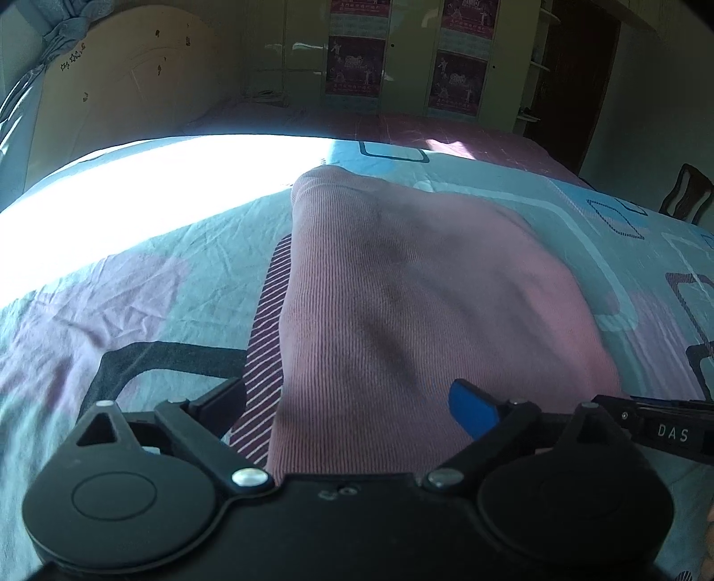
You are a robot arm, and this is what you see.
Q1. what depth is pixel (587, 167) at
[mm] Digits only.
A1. 2742

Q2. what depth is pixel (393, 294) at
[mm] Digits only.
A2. 188

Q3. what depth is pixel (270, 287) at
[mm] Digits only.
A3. 249

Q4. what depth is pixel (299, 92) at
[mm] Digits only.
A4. 2040

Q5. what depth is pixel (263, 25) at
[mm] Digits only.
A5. 1642

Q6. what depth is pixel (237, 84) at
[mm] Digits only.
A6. 1830

